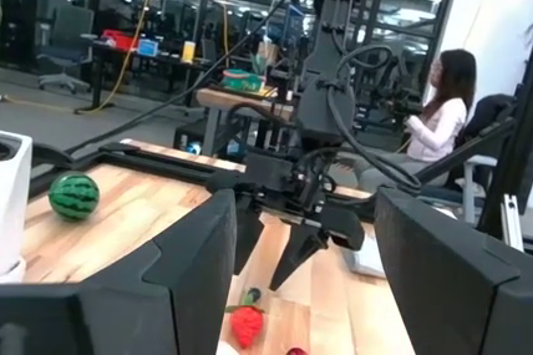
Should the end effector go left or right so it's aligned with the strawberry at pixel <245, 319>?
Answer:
Left
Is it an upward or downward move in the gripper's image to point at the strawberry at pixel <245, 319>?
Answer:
Down
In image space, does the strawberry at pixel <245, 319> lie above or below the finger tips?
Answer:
Below
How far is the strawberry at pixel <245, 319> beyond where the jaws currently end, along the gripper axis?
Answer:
Around 19.8 centimeters
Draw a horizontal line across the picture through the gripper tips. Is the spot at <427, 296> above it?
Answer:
No
